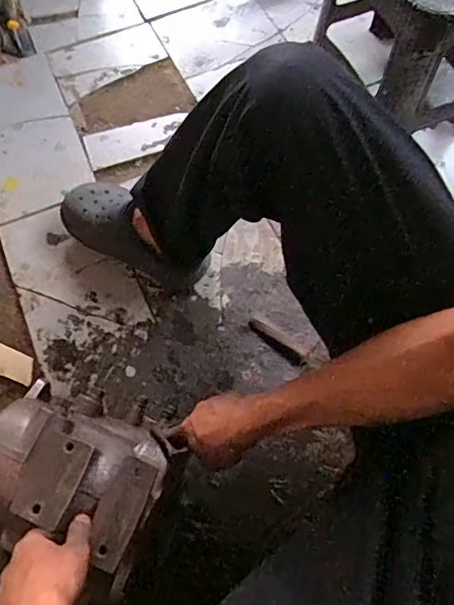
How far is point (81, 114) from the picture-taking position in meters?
1.014

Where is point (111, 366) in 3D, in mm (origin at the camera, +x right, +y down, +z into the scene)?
(-179, 96, 826)

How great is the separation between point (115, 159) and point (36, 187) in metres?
0.156

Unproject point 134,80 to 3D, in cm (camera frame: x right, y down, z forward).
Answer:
(-19.7, -47.2, 105.4)

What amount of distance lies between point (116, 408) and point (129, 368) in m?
0.062

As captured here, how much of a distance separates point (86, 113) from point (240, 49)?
1.178 ft

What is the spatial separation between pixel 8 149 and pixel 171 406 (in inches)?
23.06

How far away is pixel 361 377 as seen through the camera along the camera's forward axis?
1.532 feet

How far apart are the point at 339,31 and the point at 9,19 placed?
2.399 feet

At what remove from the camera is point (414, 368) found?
438mm

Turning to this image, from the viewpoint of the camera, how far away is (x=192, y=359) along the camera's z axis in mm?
833

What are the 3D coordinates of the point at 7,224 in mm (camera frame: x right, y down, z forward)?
(-391, -140, 916)

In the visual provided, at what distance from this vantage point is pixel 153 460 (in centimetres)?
62.5

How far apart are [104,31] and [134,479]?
960 mm

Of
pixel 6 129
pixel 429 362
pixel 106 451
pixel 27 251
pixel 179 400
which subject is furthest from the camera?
pixel 6 129

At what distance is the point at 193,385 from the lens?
0.819 metres

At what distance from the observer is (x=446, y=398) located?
0.428 metres

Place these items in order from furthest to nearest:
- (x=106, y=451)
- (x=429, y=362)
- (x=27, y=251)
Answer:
(x=27, y=251)
(x=106, y=451)
(x=429, y=362)

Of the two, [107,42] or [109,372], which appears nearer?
[109,372]

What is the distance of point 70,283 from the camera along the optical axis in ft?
2.889

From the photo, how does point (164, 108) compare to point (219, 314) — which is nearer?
point (219, 314)

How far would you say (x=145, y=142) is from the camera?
0.977 m

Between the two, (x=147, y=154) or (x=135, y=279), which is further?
(x=147, y=154)
